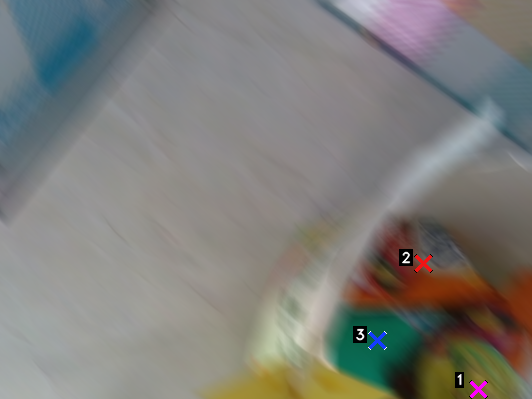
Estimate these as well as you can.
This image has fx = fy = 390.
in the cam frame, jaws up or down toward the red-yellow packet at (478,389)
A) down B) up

A) down

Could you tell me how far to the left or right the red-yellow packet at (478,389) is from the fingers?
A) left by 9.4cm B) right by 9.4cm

B) right by 9.4cm

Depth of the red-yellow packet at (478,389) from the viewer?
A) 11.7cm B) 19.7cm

B) 19.7cm

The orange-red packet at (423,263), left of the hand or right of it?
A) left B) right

B) right

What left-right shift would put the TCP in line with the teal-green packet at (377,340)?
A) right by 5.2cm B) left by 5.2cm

A) right by 5.2cm

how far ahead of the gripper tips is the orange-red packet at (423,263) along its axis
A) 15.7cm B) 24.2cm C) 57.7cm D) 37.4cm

A) 15.7cm

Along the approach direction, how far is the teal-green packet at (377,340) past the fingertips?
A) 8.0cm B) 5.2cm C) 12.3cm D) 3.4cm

C) 12.3cm

